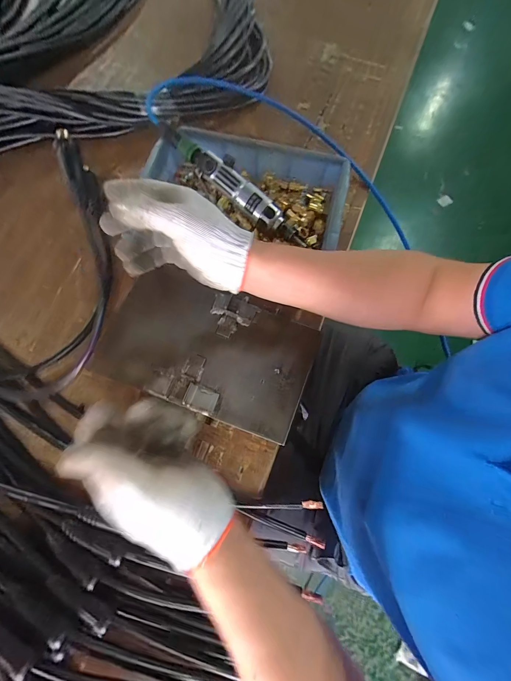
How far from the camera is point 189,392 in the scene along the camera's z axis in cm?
39.9

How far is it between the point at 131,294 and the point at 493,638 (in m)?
0.496

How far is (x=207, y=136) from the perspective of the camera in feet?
1.468

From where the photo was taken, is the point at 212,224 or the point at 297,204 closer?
the point at 212,224

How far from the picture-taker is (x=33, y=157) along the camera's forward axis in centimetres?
53.7

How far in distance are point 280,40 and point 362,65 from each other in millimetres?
336

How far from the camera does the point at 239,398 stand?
1.316 ft

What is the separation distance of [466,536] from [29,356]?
0.544 meters

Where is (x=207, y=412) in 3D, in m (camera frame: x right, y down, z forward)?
(-0.065, 0.097, 0.392)

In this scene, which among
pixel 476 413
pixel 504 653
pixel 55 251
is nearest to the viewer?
pixel 504 653

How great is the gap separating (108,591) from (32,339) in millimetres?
347

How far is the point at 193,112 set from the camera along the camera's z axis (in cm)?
55.4

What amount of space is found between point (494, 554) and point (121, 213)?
15.31 inches

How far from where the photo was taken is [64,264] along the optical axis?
18.99 inches

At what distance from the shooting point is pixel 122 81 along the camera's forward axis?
2.001ft

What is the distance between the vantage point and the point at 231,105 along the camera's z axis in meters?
0.543

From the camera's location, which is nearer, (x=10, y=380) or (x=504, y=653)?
(x=504, y=653)

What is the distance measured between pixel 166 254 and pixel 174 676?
45.7 centimetres

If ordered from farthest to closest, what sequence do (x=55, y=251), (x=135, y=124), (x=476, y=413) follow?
(x=135, y=124) → (x=55, y=251) → (x=476, y=413)

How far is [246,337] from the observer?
42.8 cm

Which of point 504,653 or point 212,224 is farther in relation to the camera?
point 212,224

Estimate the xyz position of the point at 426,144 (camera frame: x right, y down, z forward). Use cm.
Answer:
(105.0, -120.4, 179.4)

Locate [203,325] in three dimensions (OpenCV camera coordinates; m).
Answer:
(-0.078, -0.022, 0.434)
